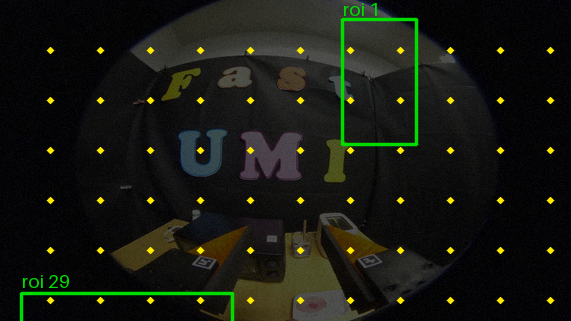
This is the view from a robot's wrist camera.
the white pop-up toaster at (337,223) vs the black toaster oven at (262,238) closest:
The black toaster oven
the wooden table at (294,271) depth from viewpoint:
15.4 inches
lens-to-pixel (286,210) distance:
34.0 inches
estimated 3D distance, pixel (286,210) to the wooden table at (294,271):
19.3 inches
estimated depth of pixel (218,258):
2.9 inches
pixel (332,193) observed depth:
36.1 inches
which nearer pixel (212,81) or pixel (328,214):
Pixel (328,214)
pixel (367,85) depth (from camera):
38.4 inches
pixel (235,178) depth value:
32.2 inches
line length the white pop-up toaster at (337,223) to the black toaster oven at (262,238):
13.2 inches
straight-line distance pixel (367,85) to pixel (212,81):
50.4 inches
